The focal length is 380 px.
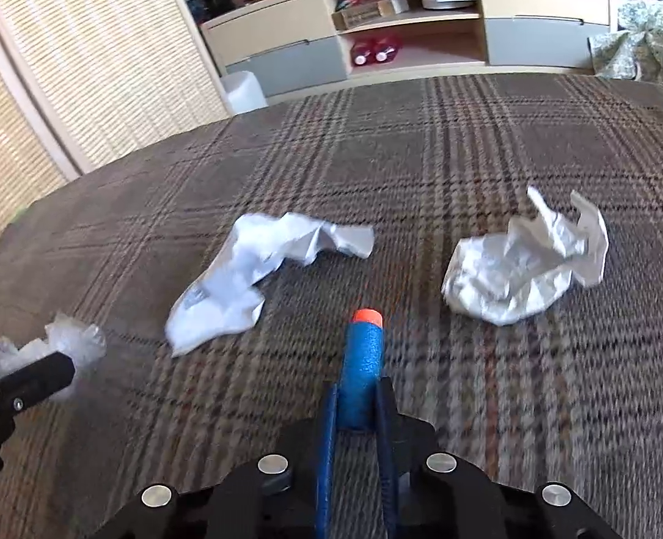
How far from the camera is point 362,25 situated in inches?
44.16

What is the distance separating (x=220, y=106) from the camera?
94.8 centimetres

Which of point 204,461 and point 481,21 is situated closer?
point 204,461

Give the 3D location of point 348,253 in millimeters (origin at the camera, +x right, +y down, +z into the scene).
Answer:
(8, -7, 178)

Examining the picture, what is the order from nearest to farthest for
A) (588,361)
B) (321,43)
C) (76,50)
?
(588,361) → (76,50) → (321,43)

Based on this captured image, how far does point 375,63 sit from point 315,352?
54.68 inches

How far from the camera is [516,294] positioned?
0.417 feet

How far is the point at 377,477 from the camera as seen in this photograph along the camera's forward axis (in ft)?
0.35

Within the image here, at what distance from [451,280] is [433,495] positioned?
3.26 inches

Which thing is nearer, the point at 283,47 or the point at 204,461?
the point at 204,461

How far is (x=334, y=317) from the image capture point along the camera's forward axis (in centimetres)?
15.5

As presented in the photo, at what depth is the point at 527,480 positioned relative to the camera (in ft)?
0.29

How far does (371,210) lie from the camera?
195mm

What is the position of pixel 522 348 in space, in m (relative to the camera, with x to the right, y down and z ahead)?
(0.068, 0.027, 0.120)

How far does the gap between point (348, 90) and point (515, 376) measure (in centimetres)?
29.8

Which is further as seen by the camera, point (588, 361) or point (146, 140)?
point (146, 140)

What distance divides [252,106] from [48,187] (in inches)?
28.28

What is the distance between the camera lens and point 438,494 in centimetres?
6.4

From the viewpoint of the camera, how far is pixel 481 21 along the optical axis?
3.198 feet

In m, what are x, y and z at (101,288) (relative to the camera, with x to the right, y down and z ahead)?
(-0.162, 0.010, 0.230)

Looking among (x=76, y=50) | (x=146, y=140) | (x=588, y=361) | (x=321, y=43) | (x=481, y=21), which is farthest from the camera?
(x=321, y=43)

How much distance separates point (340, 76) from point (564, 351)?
1.36m

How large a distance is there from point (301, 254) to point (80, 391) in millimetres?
148
